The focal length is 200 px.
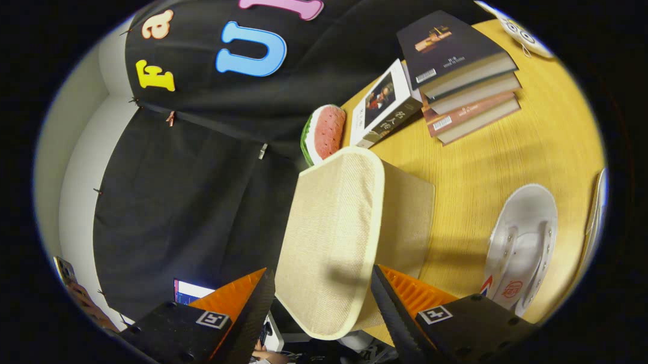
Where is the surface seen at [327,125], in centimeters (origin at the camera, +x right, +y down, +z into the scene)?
(1.2, -21.4, 62.1)

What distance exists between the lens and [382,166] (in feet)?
0.661

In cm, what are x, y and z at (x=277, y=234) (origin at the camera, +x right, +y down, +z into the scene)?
(-27.0, 34.3, 107.6)

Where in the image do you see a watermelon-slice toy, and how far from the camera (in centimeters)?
(324,134), 61.0 centimeters

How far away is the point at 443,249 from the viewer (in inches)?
9.67

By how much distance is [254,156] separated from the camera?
1118mm

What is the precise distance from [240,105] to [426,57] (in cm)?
90.2

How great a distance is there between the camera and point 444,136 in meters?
0.284

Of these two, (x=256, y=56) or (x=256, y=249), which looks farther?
(x=256, y=249)

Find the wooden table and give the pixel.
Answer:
(534, 140)

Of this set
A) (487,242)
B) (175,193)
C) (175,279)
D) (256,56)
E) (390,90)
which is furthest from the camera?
(175,193)

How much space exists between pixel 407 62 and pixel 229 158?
107.2cm

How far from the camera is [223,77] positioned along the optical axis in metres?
0.688

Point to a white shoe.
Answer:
(520, 249)

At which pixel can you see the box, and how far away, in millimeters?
(408, 219), 236 millimeters

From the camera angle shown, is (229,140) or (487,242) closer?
(487,242)

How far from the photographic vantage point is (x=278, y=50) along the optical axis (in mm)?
557

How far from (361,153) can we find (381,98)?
29.3 cm

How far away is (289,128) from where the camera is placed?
1015 mm

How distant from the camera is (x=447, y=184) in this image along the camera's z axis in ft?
0.920

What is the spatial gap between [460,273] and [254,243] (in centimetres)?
105.3
